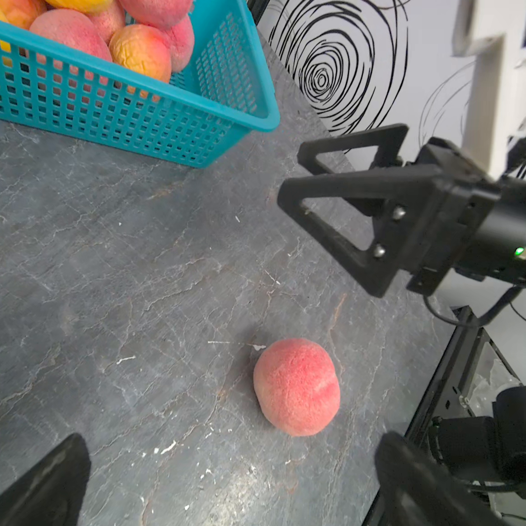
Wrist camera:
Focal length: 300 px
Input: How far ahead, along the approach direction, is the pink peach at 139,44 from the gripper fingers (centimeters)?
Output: roughly 31.9 centimeters
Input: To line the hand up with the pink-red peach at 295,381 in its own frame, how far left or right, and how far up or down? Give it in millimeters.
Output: right: 53 millimeters and down: 97 millimeters
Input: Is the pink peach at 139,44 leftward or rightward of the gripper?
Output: left
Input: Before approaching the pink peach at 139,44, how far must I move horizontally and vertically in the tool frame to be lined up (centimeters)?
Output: left: 9.5 centimeters and up: 14.6 centimeters
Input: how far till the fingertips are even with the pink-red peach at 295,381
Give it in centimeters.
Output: roughly 12.3 centimeters
